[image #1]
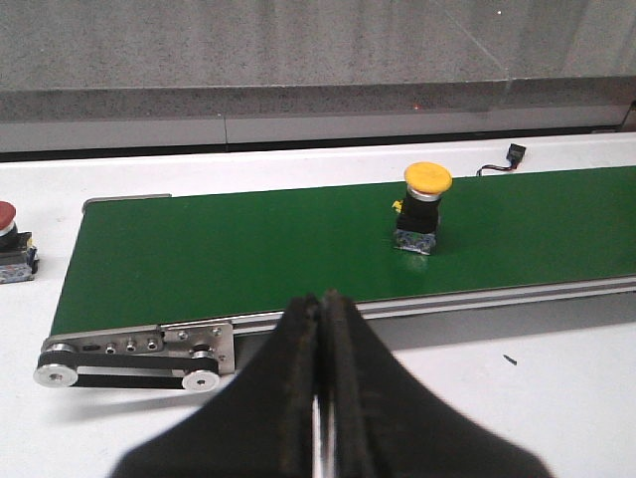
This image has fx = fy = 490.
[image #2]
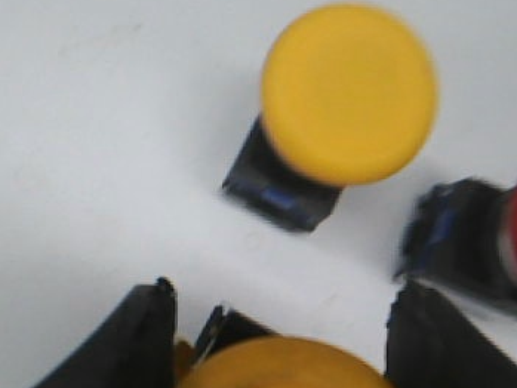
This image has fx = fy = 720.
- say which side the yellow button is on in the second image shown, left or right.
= right
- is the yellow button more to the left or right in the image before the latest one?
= right
